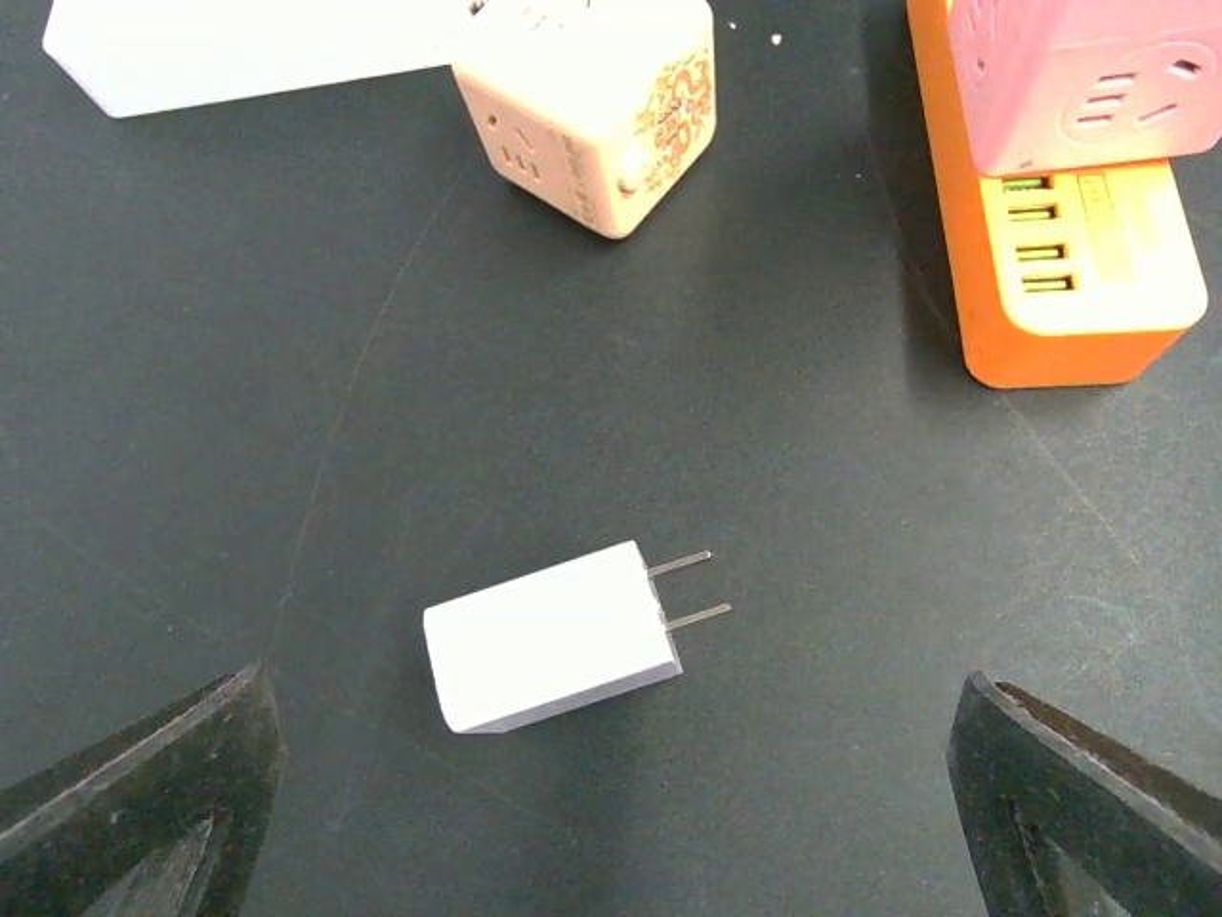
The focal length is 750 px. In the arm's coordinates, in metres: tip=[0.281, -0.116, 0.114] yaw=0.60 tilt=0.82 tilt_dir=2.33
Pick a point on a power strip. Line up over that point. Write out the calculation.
Power strip: pixel (1075, 268)
Spot straight below the gripper: (689, 736)
Error right in the picture ≈ 0.104 m
Error up in the picture ≈ 0.112 m
Picture right, in the arm's axes = (cos(yaw), sin(yaw)) = (cos(0.60), sin(0.60)) = (0.825, 0.565)
Picture up, in the arm's axes = (-sin(yaw), cos(yaw)) = (-0.565, 0.825)
Move = error right * picture right + error up * picture up = 0.104 * (0.825, 0.565) + 0.112 * (-0.565, 0.825) = (0.023, 0.151) m
Goal = tip + move = (0.281, -0.116) + (0.023, 0.151) = (0.304, 0.035) m
Distance to move = sqrt(0.023^2 + 0.151^2) = 0.153 m
Lined up already (within 0.02 m)? 0.153 >= 0.02, so no
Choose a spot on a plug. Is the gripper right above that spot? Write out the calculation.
Plug: pixel (587, 94)
Spot straight below the gripper: (689, 736)
Error right in the picture ≈ -0.019 m
Error up in the picture ≈ 0.161 m
Picture right, in the arm's axes = (cos(yaw), sin(yaw)) = (cos(0.60), sin(0.60)) = (0.825, 0.565)
Picture up, in the arm's axes = (-sin(yaw), cos(yaw)) = (-0.565, 0.825)
Move = error right * picture right + error up * picture up = -0.019 * (0.825, 0.565) + 0.161 * (-0.565, 0.825) = (-0.107, 0.122) m
Goal = tip + move = (0.281, -0.116) + (-0.107, 0.122) = (0.174, 0.006) m
Distance to move = sqrt((-0.107)^2 + 0.122^2) = 0.162 m
Lined up (within 0.02 m)? 0.162 >= 0.02, so no
